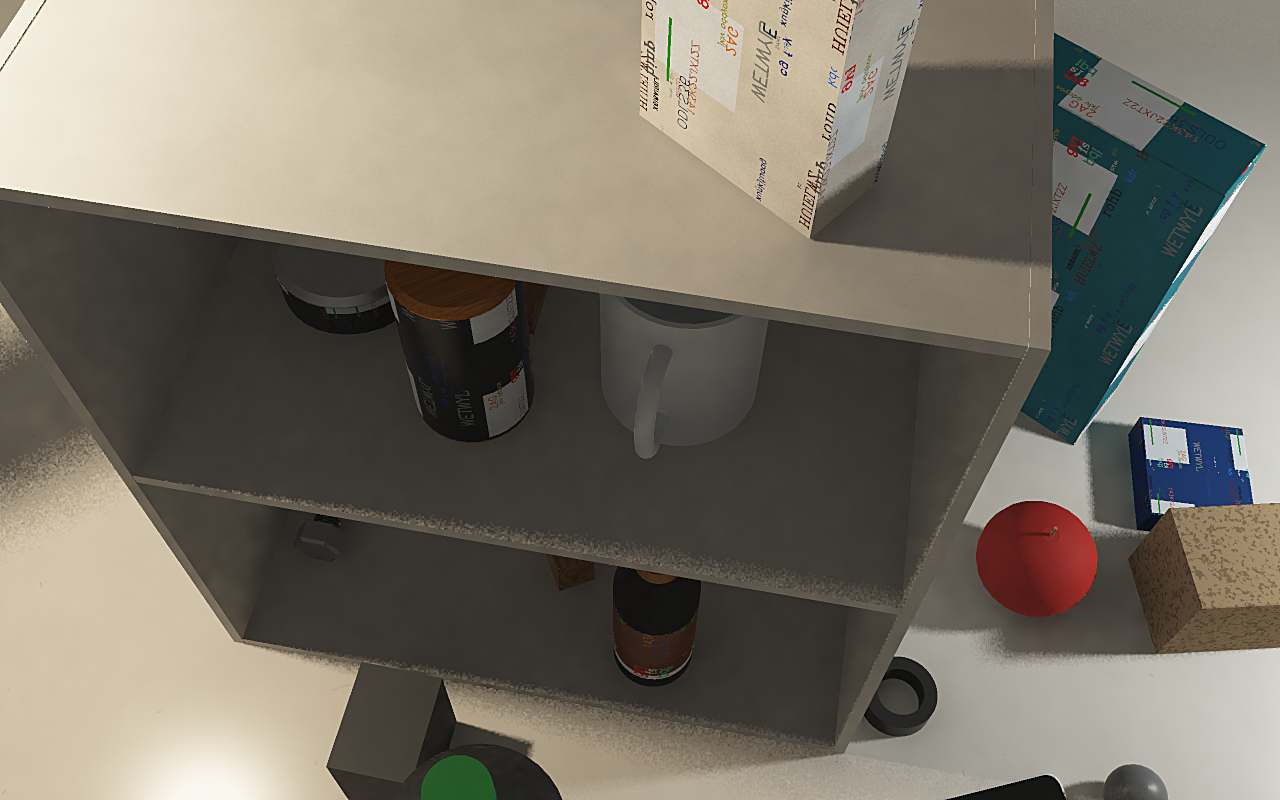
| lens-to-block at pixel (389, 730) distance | 765 millimeters |
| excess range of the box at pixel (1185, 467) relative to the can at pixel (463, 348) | 326 millimeters |
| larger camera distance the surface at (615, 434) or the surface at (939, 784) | the surface at (939, 784) |
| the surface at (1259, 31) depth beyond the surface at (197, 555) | 456 millimeters |
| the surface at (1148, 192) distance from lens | 769 millimeters |
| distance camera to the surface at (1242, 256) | 1082 millimeters |
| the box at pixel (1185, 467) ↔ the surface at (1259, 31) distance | 546 millimeters |
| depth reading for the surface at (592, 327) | 733 millimeters |
